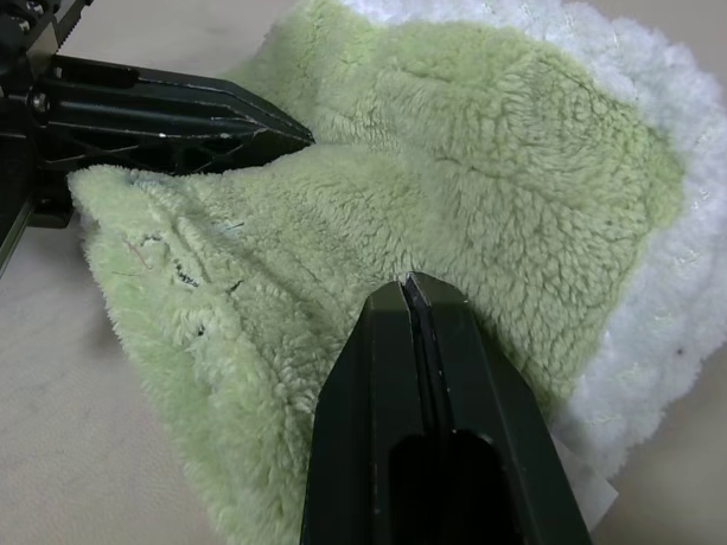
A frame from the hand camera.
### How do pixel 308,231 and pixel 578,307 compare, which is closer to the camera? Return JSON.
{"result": "pixel 578,307"}

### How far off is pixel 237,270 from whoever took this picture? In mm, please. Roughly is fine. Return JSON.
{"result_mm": 91}

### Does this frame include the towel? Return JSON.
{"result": true}

